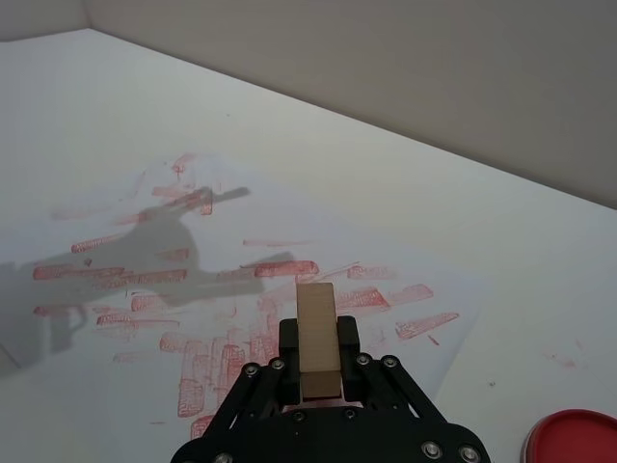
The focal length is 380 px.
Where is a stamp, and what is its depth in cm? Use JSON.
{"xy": [317, 340], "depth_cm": 15.8}
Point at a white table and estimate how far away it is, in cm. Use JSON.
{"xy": [117, 87], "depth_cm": 47.5}
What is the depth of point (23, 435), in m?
0.172
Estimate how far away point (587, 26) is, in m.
0.270
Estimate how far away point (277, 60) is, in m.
0.456
